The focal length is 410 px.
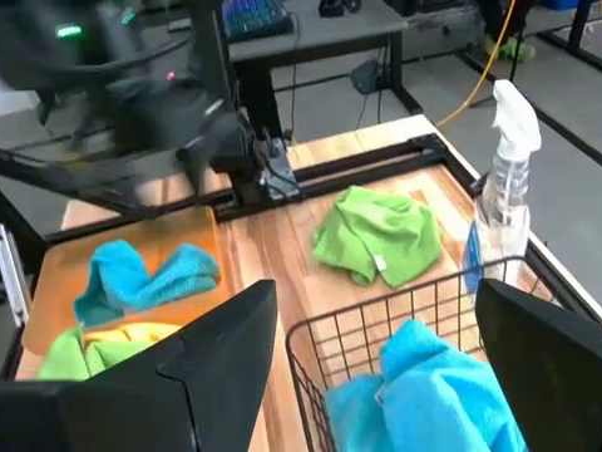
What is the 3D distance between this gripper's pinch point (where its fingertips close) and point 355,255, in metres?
0.496

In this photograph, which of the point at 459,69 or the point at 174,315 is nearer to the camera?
the point at 174,315

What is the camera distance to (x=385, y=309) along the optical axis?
0.554m

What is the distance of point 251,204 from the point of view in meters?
0.753

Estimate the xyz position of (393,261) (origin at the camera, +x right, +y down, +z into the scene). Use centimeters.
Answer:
(13.8, 5.3, 59.5)

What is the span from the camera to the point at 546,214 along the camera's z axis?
178.0cm

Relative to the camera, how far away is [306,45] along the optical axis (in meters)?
0.975

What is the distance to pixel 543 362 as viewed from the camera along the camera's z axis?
72 mm

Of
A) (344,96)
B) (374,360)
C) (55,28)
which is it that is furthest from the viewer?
(344,96)

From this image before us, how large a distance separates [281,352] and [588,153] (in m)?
2.238

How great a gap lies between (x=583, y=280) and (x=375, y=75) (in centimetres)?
186.7

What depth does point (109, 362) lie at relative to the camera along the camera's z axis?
1.646ft

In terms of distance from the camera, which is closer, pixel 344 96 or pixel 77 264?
pixel 77 264

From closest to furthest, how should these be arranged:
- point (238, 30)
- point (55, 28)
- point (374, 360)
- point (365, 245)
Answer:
point (55, 28) → point (374, 360) → point (365, 245) → point (238, 30)

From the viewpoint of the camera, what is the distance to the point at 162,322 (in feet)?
1.854

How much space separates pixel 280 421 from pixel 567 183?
6.599 ft

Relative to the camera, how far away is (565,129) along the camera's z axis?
86.90 inches

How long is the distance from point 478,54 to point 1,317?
10.844 feet

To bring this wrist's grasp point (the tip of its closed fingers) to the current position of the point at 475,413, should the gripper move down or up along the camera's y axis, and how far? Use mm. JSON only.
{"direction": "down", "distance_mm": 154}

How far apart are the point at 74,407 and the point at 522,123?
0.423 metres

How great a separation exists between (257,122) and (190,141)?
0.659m

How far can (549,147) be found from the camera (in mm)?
2120

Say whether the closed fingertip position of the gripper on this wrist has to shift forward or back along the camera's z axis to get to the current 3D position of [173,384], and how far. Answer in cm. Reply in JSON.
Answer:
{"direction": "back", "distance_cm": 4.8}

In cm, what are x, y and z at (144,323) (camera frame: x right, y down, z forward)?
(-20.1, 12.7, 55.3)

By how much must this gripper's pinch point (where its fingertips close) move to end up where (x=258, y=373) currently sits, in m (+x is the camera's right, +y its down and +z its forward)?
(-0.031, 0.014, -0.015)

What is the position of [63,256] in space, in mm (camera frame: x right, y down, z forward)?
(-372, 48, 681)

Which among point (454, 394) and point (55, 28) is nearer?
point (55, 28)
